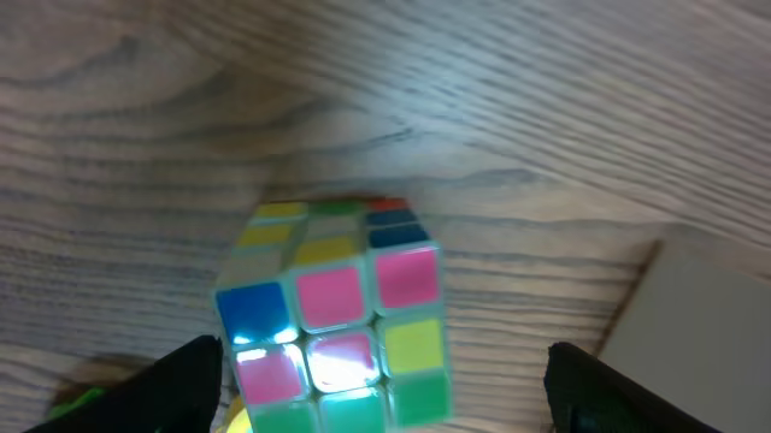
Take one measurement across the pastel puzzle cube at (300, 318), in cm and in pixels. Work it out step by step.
Real size ≈ 5.6 cm
Opposite edges: (222, 323), (443, 311)
Apparent size = √((443 - 222)² + (323 - 311)²) = 221 px
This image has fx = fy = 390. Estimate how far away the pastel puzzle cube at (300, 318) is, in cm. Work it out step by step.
Distance = focal length × real size / apparent size = 390 × 5.6 / 221 = 9.9 cm
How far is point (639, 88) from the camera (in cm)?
15.2
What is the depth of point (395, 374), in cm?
10.7
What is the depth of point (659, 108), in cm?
15.6
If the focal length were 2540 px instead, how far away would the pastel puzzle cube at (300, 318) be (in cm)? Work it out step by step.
Distance = focal length × real size / apparent size = 2540 × 5.6 / 221 = 64.4 cm
